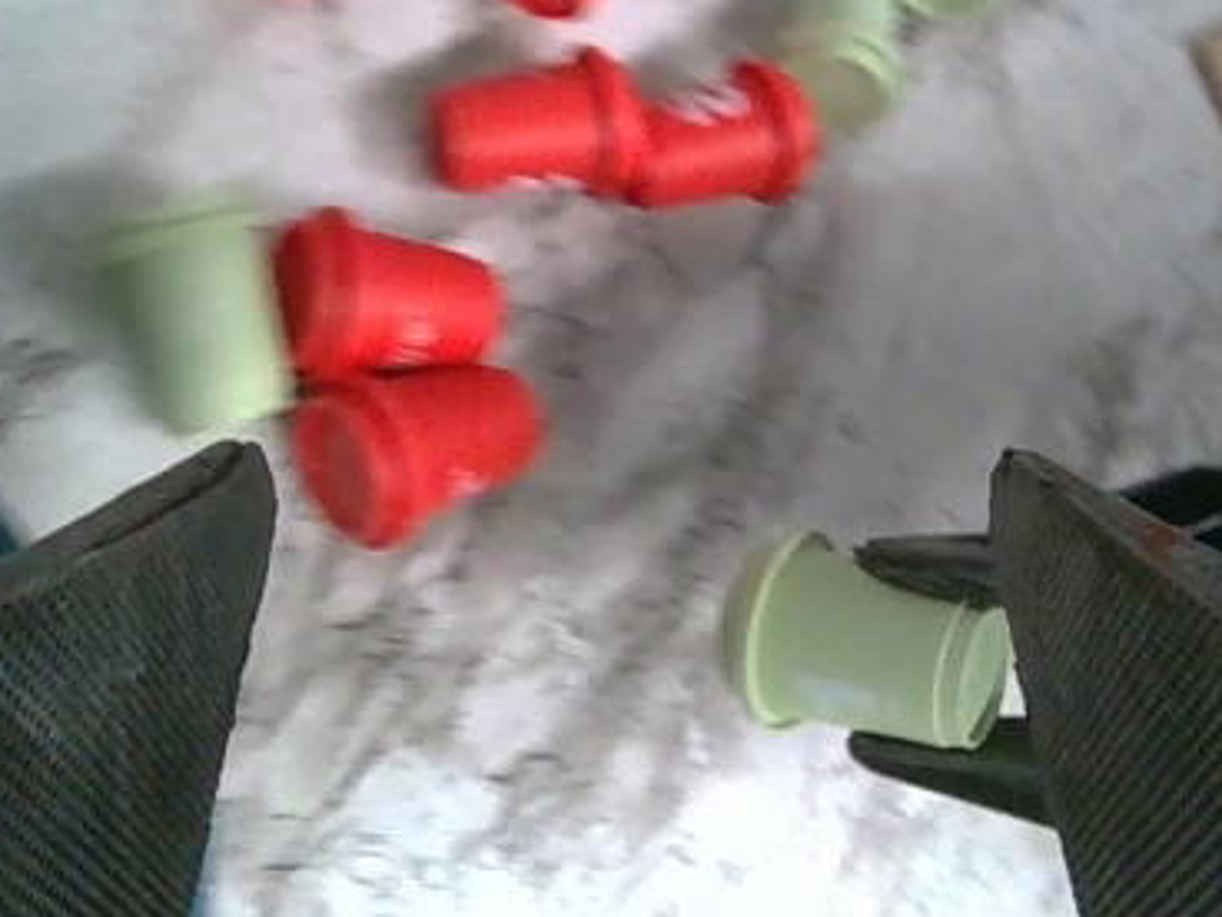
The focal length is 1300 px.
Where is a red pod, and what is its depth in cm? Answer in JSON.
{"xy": [370, 297], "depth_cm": 25.4}
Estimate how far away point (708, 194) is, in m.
0.315
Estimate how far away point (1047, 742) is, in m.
0.126
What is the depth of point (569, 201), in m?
0.317
